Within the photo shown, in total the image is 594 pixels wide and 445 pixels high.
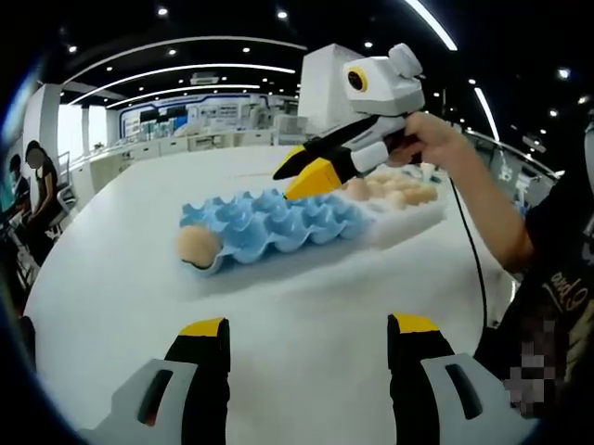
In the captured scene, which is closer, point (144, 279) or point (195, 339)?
point (195, 339)

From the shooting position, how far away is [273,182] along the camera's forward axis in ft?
1.48

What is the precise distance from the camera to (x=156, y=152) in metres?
1.85

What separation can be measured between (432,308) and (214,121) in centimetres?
349.7

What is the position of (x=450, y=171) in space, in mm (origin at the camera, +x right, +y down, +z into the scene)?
(180, -67, 184)

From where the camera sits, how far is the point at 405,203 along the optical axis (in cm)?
30.7

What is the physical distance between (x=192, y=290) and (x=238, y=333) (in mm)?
65

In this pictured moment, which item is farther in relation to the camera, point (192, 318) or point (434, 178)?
point (434, 178)

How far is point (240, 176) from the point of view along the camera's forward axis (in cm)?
47.9

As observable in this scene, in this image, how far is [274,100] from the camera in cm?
481.8

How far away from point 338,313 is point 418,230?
23.1 centimetres

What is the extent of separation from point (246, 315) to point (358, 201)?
0.763 feet

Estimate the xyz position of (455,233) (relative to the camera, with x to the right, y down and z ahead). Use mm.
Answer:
(301, 15, 304)

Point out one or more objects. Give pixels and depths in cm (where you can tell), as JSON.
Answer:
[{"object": "big white table", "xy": [139, 306]}, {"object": "flat white foam tray", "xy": [408, 221], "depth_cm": 28.2}]

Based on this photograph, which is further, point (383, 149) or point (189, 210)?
point (189, 210)

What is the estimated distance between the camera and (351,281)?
189 millimetres

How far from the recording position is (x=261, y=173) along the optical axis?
0.51 metres

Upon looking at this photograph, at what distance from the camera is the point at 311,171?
0.16m
